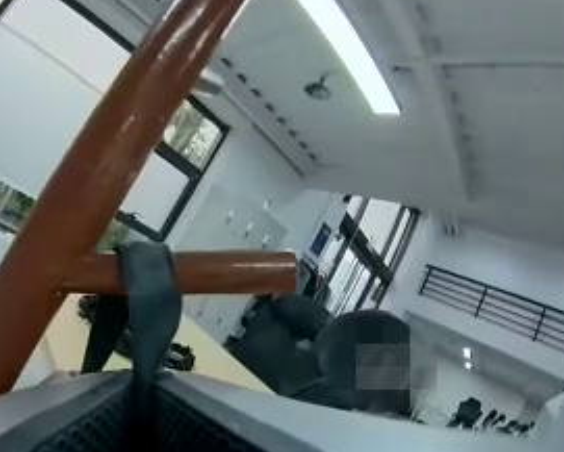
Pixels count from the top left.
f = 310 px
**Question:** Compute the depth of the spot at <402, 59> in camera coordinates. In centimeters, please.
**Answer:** 207.2

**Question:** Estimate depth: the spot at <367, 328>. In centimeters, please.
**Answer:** 58.5

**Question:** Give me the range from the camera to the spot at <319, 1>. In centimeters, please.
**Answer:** 147.2

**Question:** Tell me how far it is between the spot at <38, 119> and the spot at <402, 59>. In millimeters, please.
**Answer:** 2790

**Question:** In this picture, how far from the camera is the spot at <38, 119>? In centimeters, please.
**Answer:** 196.2

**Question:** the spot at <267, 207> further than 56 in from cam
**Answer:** yep

